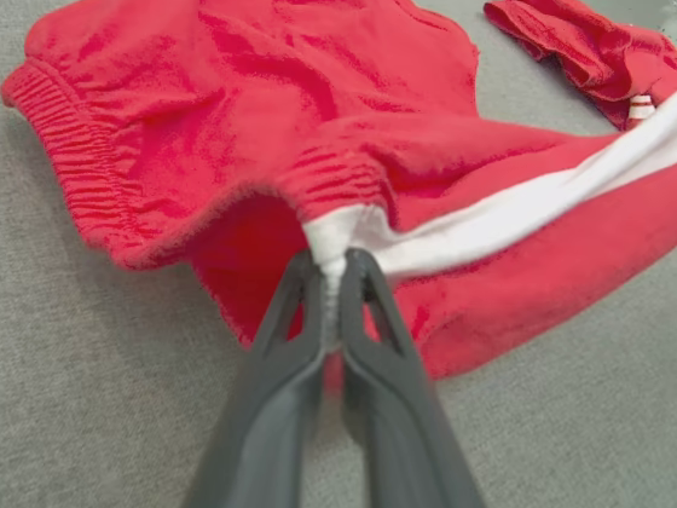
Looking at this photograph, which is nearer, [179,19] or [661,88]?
[179,19]

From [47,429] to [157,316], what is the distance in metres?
0.05

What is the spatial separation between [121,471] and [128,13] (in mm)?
166

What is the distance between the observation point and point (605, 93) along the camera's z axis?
46.4cm

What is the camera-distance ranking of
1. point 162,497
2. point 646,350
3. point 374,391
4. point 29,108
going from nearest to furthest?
point 374,391 → point 162,497 → point 29,108 → point 646,350

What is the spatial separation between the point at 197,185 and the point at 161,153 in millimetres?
18

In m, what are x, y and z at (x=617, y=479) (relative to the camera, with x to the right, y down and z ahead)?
(0.118, 0.096, 0.256)

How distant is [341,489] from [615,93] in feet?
1.30

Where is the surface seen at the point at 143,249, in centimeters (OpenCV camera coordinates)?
(-5.5, -0.1, 16.3)

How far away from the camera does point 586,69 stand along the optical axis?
452 millimetres

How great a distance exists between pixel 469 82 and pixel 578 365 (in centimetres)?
18.5

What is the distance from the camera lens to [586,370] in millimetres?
279

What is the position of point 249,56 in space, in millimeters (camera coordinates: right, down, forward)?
(-42, -94, 273)

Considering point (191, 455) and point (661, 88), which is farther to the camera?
point (661, 88)

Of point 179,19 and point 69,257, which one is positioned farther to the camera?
point 179,19

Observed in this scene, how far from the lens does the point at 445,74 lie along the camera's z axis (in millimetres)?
358

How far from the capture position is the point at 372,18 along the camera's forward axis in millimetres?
342

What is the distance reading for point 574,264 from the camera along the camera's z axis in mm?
163

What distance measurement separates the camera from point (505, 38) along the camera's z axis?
494 mm

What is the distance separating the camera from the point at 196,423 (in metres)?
0.18

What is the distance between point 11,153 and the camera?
7.83 inches

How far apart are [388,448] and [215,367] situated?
127 mm

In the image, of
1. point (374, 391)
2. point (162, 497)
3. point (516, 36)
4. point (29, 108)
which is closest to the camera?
point (374, 391)
